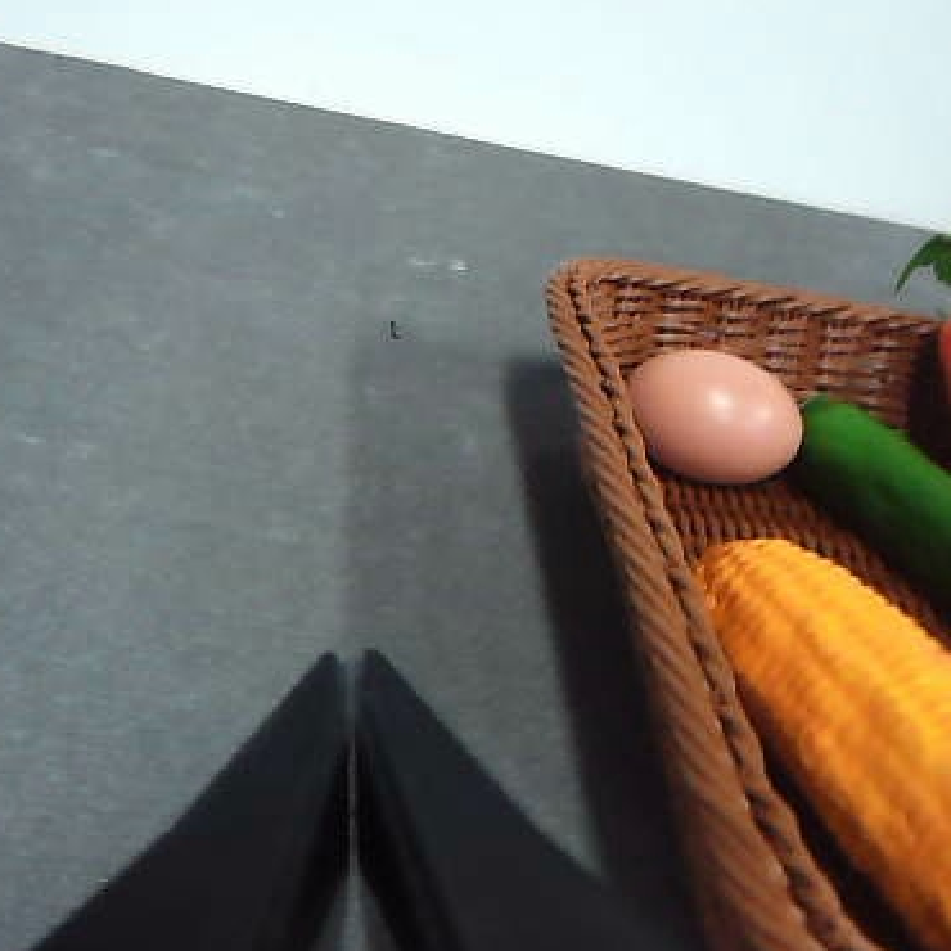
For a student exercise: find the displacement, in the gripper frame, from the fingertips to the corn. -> 0.119 metres to the right, 0.082 metres down, 0.095 metres forward.
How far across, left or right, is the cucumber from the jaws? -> 0.178 metres to the right.
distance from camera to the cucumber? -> Roughly 0.358 metres.
